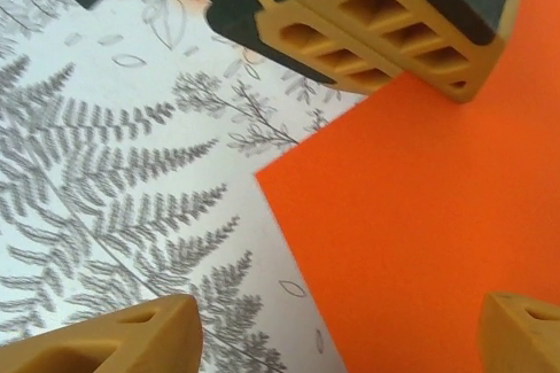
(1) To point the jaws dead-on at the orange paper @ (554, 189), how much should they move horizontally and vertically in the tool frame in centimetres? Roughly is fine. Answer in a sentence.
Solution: The move is 6 cm to the right and 0 cm up.
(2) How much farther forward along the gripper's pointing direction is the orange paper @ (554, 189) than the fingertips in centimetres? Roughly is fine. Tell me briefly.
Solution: Roughly 5 cm.
